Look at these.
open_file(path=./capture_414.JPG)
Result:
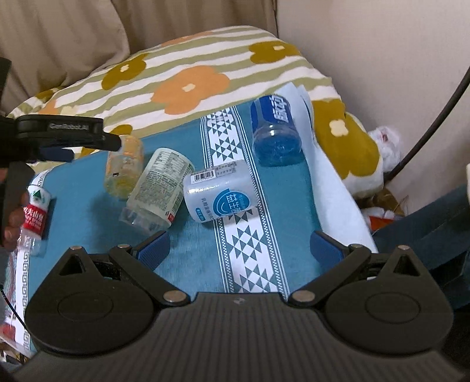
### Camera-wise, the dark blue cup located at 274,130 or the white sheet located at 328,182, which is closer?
The white sheet.

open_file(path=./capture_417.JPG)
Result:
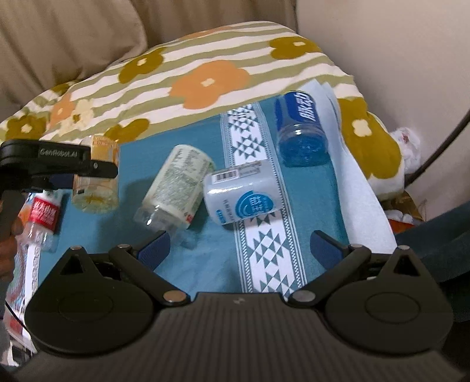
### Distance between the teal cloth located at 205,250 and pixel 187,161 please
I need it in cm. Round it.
11cm.

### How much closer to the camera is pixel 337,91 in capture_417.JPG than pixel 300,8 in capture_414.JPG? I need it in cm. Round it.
27cm.

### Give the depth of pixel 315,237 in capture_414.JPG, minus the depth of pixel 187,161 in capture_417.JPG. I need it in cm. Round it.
-12cm.

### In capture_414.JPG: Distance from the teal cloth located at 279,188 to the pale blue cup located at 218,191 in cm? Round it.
9cm.

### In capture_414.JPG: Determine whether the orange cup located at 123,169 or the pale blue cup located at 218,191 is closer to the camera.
The pale blue cup.

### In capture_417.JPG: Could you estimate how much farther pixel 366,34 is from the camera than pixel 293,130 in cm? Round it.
32cm.

